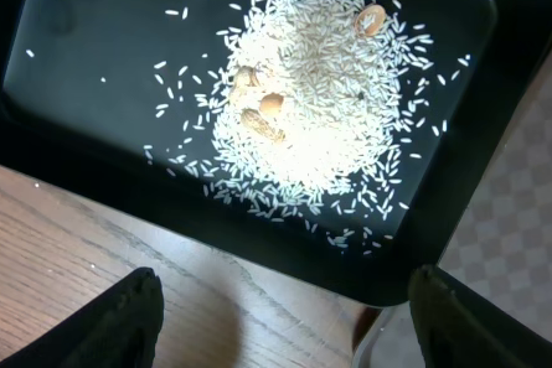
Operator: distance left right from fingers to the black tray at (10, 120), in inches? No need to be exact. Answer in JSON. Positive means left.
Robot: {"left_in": 6}
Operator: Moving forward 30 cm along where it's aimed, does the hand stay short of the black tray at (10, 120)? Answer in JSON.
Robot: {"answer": false}
